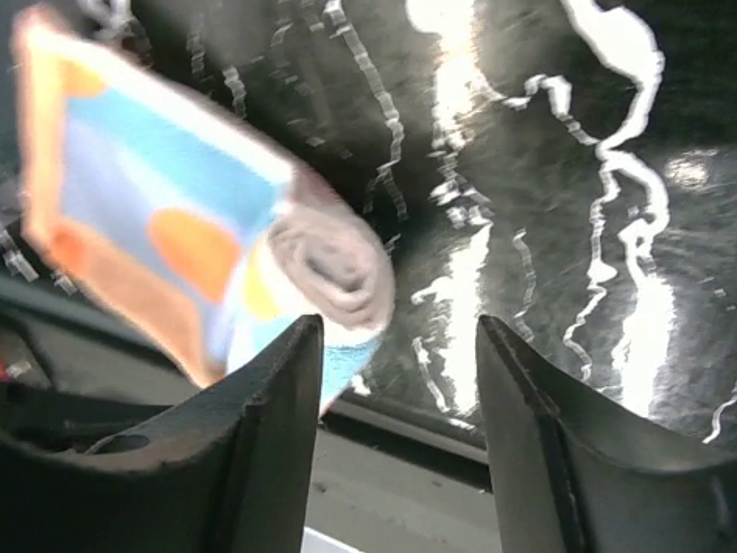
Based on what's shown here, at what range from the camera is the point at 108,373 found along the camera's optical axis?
0.415 m

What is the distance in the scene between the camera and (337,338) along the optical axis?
0.178 meters

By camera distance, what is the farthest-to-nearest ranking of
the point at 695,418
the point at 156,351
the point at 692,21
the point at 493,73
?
the point at 156,351 > the point at 695,418 > the point at 493,73 > the point at 692,21

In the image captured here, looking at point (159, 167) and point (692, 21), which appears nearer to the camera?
point (692, 21)

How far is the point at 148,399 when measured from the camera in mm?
410

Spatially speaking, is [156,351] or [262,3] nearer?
[262,3]

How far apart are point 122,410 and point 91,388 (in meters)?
0.235

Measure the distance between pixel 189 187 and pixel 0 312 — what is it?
0.972 ft

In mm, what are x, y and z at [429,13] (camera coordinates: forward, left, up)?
(157, -16, 69)

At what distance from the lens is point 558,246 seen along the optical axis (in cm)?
18.4

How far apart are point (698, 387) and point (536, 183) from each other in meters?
0.087

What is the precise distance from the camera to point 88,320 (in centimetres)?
39.1

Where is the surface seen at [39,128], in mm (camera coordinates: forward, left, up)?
(240, 127, 58)

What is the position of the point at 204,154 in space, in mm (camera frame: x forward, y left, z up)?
(211, 56, 42)

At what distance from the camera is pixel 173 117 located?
20.7 centimetres

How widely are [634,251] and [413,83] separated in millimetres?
80

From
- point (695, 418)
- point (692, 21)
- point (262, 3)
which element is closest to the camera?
point (692, 21)

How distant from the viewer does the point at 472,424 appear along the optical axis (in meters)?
0.261

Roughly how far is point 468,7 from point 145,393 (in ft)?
1.114

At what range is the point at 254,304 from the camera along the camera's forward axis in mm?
196

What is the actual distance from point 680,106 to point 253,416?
0.401 feet

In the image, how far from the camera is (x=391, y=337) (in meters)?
0.251

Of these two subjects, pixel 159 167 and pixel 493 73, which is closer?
pixel 493 73
